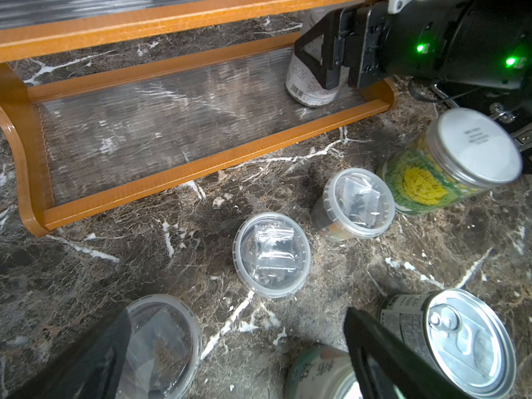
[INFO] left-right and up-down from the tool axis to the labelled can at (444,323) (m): right 0.177; down 0.091
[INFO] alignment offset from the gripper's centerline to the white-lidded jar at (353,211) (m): right 0.116; down 0.028
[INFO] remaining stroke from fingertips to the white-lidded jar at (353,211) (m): 0.131
